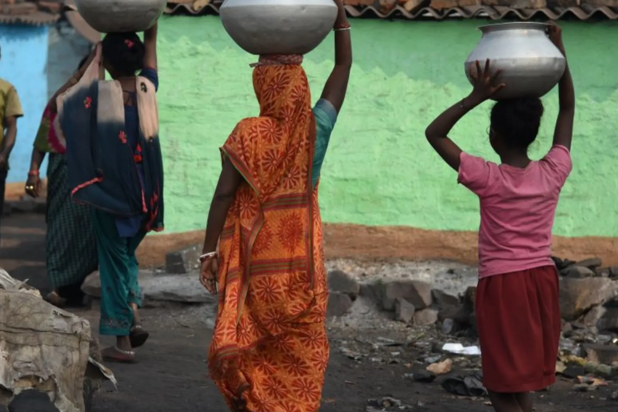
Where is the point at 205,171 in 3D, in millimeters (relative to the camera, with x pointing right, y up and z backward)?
(-884, 299, -10279)

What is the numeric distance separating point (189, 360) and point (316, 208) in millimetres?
2572

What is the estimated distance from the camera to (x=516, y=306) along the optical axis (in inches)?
183

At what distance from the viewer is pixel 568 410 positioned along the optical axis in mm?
6642

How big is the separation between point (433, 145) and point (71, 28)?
17.6m

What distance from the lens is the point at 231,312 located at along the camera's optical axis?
15.5ft

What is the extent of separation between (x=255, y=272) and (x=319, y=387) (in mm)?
534

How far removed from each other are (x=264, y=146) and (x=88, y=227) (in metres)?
3.38

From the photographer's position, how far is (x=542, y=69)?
4.56 meters

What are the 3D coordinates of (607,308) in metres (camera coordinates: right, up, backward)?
(2.03, -0.70, -8.35)

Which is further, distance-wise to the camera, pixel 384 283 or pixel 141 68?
pixel 384 283

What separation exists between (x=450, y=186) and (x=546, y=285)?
521 centimetres

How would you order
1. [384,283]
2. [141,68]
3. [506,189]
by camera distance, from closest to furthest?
[506,189] < [141,68] < [384,283]

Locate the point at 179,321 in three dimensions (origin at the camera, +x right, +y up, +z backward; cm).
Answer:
(-93, -83, -863)

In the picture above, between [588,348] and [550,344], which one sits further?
[588,348]

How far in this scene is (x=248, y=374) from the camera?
4.84 m

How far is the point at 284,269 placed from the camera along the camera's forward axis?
15.7 ft

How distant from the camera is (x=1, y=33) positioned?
18318 millimetres

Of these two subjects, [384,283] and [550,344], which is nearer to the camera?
[550,344]

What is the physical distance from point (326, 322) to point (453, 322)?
976 millimetres

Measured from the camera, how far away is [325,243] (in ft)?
33.4

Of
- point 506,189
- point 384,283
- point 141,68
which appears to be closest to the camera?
point 506,189

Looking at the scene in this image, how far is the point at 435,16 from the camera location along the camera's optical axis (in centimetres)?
973
